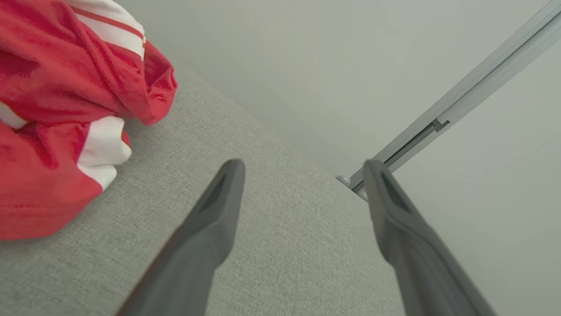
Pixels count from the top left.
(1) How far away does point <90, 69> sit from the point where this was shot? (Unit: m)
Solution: 0.195 m
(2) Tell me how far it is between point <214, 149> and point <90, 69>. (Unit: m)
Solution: 0.149 m
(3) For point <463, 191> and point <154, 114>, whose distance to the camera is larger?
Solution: Point <463, 191>
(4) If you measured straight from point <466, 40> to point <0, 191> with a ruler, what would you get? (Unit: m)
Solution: 0.695 m
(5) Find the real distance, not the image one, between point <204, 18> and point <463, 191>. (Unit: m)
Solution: 0.720 m
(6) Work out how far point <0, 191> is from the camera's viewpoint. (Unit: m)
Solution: 0.155 m
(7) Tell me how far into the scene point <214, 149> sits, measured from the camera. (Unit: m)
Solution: 0.330 m
